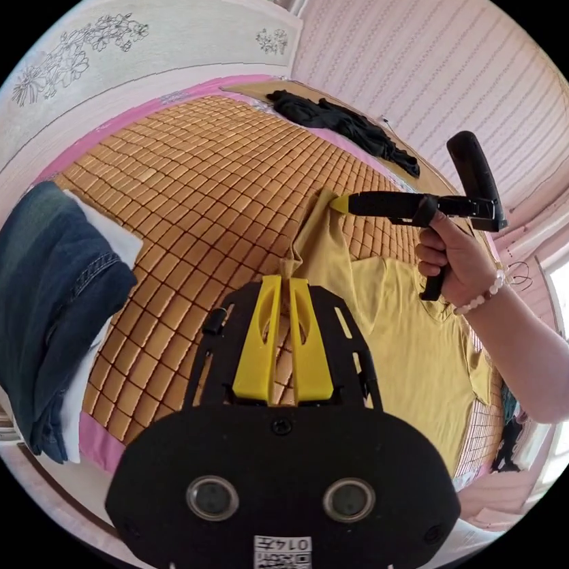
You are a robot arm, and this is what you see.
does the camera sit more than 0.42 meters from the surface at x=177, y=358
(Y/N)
N
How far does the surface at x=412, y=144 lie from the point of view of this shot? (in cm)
I'd say 108.5 centimeters.
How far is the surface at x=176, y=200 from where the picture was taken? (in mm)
Somewhere near 234 millimeters.
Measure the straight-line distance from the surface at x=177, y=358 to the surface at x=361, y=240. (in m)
Estimated: 0.324 meters.
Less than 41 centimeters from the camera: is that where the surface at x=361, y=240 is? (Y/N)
Y
